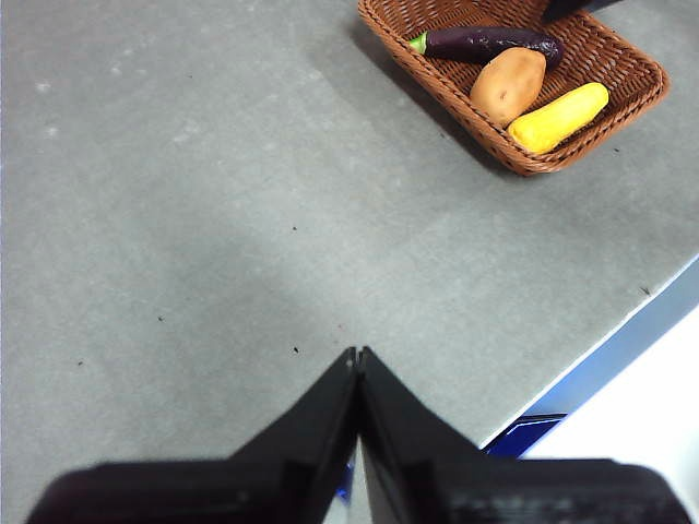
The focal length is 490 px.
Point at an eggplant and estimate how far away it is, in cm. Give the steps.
Location: (486, 42)
Endpoints: (411, 39), (562, 51)
Apparent size = sqrt((562 - 411)**2 + (51 - 39)**2) = 151 px
Real size ~ 16.1 cm
Distance = focal length * real size / apparent size = 490 * 16.1 / 151 = 52.2 cm
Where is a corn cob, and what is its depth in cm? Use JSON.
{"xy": [560, 115], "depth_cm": 47.0}
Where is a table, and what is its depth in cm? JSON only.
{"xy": [198, 218], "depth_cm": 48.1}
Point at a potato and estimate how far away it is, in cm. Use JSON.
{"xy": [507, 85], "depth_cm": 48.0}
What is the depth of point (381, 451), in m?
0.088
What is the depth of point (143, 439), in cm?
39.2
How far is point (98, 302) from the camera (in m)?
0.443
